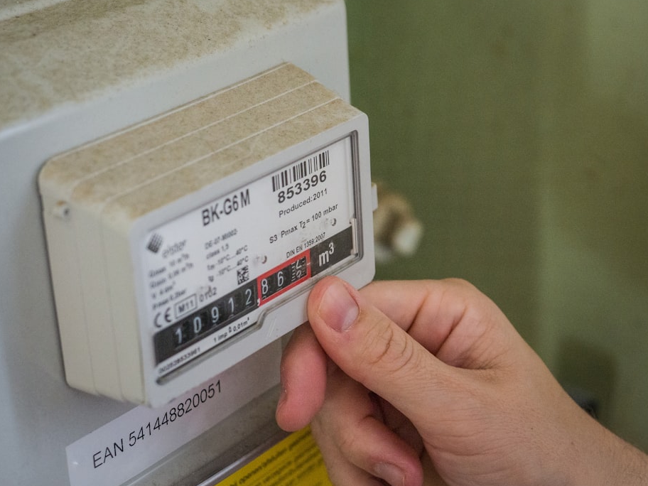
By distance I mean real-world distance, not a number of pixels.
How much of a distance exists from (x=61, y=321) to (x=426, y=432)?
25 centimetres

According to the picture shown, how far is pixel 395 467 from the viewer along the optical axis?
0.56 m

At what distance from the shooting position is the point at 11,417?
39 cm

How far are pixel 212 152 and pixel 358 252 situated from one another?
0.39 ft

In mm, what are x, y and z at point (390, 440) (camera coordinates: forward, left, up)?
(562, -46, -137)

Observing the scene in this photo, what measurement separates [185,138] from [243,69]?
0.08m

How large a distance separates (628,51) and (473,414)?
1.00 ft

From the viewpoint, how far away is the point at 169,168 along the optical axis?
36cm

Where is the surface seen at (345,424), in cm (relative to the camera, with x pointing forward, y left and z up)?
(56, -2, -13)

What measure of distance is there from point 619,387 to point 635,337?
57 millimetres

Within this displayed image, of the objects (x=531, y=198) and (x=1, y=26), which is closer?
(x=1, y=26)

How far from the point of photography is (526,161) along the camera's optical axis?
2.33 feet

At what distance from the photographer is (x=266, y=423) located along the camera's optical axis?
0.53m

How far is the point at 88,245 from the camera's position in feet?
1.14

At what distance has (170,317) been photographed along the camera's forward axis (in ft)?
1.19

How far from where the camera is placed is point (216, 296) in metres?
0.38

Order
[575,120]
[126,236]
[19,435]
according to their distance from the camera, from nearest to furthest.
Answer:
[126,236], [19,435], [575,120]

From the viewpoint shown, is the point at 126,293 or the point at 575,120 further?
the point at 575,120

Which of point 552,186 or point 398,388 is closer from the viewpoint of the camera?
point 398,388

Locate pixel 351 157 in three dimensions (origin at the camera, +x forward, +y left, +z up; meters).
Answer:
(0.43, -0.01, 0.05)

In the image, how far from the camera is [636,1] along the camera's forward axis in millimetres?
594

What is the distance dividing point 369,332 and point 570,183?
30cm

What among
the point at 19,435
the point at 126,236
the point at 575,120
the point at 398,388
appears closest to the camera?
the point at 126,236
